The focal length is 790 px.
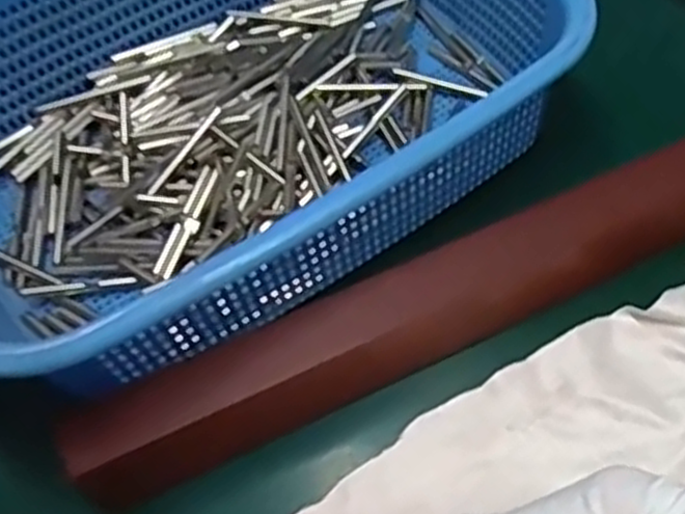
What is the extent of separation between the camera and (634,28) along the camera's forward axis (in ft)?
1.512

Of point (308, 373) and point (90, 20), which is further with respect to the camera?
point (90, 20)

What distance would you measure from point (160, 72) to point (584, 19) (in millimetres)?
207

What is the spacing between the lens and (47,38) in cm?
41.0

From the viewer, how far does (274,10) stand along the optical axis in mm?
452

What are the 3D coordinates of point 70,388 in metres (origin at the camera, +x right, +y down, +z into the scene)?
(-0.094, 0.049, 0.308)

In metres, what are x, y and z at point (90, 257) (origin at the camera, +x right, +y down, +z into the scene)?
(-0.103, 0.002, 0.371)

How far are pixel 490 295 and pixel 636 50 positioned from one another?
24.1 centimetres

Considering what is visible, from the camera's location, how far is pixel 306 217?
282 mm

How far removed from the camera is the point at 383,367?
0.311 m

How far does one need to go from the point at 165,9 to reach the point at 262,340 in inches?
8.29

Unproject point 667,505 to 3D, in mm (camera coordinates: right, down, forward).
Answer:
(83, 63, 185)

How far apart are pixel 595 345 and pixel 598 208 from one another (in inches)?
2.23

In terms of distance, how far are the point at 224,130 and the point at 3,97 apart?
103 mm

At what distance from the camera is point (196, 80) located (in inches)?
16.14

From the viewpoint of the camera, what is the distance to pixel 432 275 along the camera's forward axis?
30.1cm

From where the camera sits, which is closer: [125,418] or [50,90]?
[125,418]

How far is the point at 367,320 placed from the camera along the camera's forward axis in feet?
0.967

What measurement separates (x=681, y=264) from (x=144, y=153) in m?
0.249

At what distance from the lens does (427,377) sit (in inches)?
12.62
